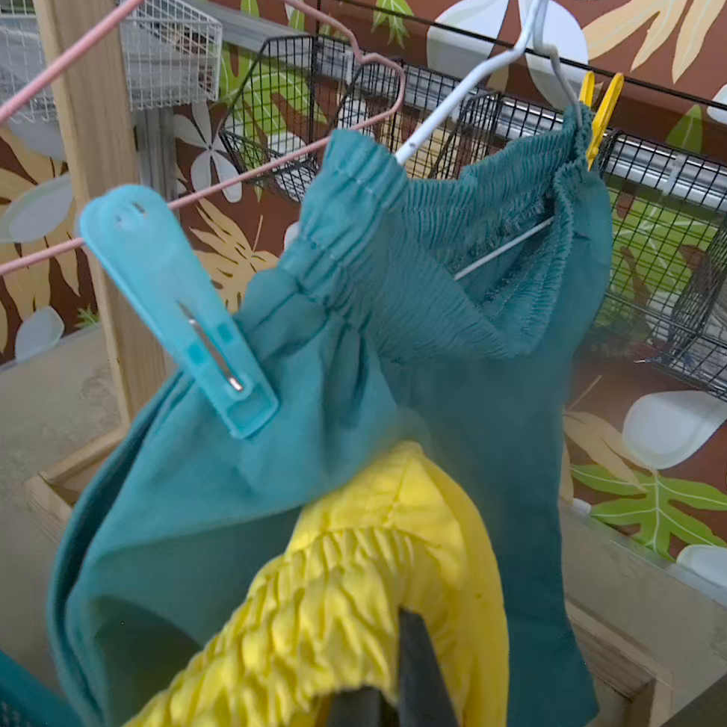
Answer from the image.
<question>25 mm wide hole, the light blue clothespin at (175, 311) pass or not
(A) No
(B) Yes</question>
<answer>(B) Yes</answer>
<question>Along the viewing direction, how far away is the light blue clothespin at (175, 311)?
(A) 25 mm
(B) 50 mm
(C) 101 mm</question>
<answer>(C) 101 mm</answer>
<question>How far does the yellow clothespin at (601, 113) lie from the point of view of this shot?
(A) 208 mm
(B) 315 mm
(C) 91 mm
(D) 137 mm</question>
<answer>(B) 315 mm</answer>
